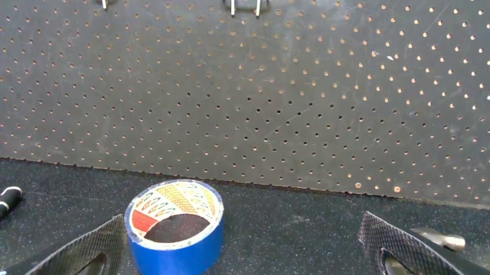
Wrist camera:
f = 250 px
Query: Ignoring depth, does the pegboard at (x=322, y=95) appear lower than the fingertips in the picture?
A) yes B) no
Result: B) no
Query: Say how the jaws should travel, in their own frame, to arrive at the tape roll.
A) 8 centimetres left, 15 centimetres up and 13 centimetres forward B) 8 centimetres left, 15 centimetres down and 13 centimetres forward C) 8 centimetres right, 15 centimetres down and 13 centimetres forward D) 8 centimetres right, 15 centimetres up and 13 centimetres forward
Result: B) 8 centimetres left, 15 centimetres down and 13 centimetres forward
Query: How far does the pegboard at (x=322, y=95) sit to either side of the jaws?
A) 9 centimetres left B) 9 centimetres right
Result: B) 9 centimetres right
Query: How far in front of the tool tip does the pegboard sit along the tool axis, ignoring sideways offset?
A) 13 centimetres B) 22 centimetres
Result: B) 22 centimetres
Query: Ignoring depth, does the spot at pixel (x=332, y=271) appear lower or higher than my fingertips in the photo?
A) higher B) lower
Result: B) lower
